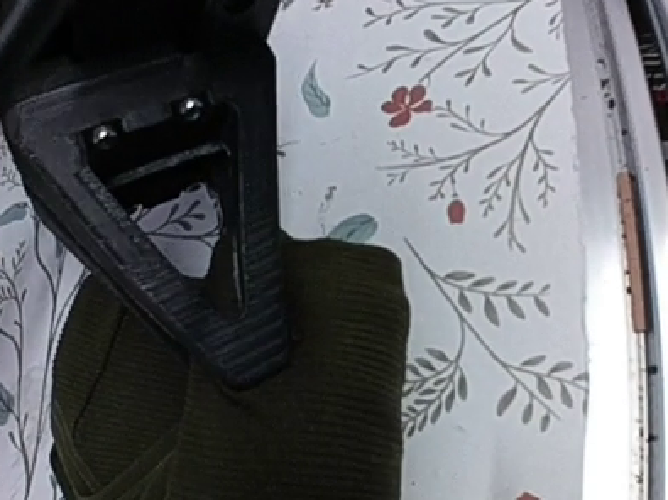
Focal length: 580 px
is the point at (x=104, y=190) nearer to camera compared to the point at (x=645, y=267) Yep.
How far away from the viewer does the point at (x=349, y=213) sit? Roughly 183 mm from the viewpoint.
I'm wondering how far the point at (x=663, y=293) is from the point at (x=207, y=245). It comes to 150 mm.
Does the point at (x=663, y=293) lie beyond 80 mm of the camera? Yep.
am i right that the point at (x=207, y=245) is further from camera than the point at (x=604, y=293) Yep.
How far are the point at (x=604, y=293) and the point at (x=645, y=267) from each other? About 28 mm.
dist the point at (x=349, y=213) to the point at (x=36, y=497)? Looks like 149 mm.
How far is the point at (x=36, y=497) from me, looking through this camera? It's 174 mm away.
